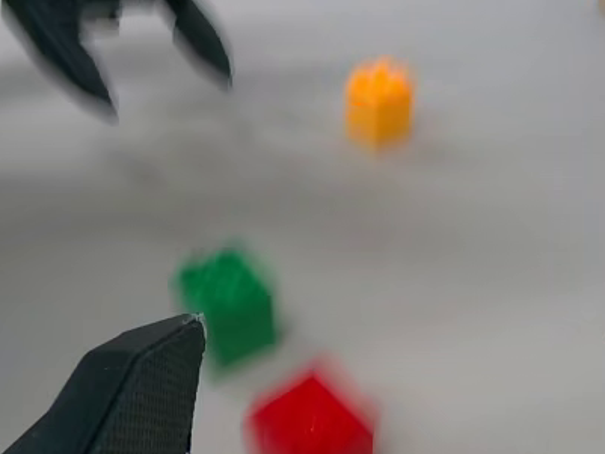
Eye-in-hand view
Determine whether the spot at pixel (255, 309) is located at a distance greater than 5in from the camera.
yes
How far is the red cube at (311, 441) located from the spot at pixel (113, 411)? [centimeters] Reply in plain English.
The red cube at (311, 441) and the spot at pixel (113, 411) are 11.3cm apart.
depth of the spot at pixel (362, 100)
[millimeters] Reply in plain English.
The spot at pixel (362, 100) has a depth from the camera of 354mm.
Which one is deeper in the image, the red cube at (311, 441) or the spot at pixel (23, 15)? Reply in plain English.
Out of the spot at pixel (23, 15) and the red cube at (311, 441), the one further from the camera is the spot at pixel (23, 15).
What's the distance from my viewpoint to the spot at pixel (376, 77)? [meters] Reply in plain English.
The spot at pixel (376, 77) has a depth from the camera of 0.355m.
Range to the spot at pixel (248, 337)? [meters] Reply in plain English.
The camera is separated from the spot at pixel (248, 337) by 0.230m.
